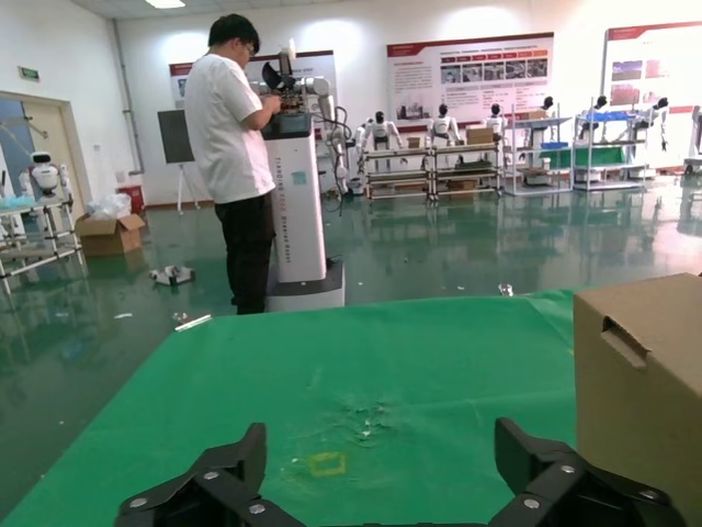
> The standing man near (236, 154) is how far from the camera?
1.95 m.
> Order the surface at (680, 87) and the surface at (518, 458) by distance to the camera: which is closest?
The surface at (518, 458).
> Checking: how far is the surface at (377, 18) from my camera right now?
6.19 m.
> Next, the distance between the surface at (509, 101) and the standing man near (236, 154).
5.60 m.
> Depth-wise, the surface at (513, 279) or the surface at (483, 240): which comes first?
The surface at (513, 279).
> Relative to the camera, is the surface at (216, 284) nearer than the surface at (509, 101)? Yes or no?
Yes.
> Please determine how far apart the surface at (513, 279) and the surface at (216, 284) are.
2.36 m.
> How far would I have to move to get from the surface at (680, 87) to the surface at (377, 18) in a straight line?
4.42 m.
